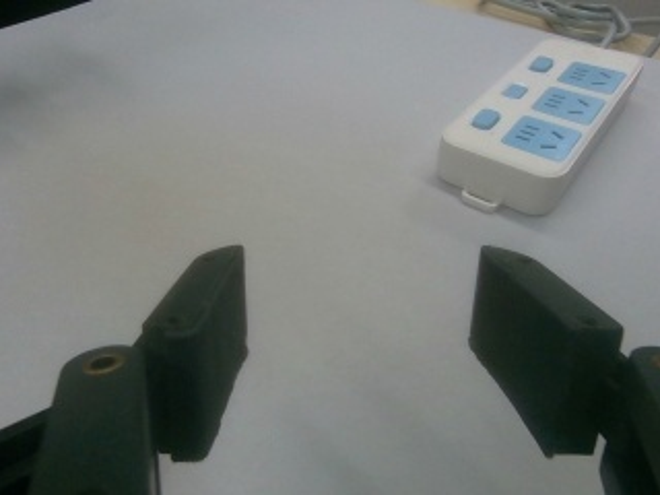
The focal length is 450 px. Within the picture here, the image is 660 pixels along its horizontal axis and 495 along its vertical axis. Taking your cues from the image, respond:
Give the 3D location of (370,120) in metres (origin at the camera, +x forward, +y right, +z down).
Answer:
(0.326, 0.029, -0.092)

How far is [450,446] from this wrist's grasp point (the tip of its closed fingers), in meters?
0.10

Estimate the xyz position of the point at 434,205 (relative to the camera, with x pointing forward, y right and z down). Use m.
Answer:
(0.261, 0.060, -0.024)

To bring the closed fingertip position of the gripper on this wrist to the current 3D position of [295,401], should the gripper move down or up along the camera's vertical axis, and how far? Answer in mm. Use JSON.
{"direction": "down", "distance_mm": 57}

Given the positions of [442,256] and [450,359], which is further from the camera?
[442,256]

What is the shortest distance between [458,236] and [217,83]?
248 millimetres

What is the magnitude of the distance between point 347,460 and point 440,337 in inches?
2.67

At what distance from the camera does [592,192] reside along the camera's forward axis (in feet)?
0.86

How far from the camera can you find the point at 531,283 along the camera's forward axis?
0.08m

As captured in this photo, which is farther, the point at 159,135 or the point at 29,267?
the point at 159,135

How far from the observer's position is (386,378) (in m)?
0.19

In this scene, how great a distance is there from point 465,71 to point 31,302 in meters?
0.35

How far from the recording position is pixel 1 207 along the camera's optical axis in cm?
27.6

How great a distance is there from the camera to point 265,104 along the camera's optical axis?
34.9 cm

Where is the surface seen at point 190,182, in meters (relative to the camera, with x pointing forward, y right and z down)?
(0.286, -0.089, -0.042)

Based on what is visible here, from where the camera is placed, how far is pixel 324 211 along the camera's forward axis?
0.858 feet

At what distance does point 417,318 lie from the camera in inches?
8.23

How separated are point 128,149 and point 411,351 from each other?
9.56 inches

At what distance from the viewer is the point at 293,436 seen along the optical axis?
0.571 ft

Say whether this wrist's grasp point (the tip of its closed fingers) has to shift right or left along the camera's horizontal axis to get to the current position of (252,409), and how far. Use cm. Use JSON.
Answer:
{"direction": "left", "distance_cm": 3.8}

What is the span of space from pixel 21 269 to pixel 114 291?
60mm

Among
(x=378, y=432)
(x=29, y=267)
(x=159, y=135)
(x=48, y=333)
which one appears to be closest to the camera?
(x=378, y=432)

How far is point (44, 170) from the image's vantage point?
30.2cm

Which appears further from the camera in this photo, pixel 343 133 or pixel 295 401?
pixel 343 133

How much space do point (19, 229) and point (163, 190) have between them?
8.6 cm

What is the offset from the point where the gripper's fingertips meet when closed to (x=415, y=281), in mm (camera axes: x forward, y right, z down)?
(112, 36, 10)

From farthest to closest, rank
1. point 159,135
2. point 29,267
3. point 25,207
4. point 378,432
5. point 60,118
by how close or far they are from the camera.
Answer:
point 60,118 → point 159,135 → point 25,207 → point 29,267 → point 378,432
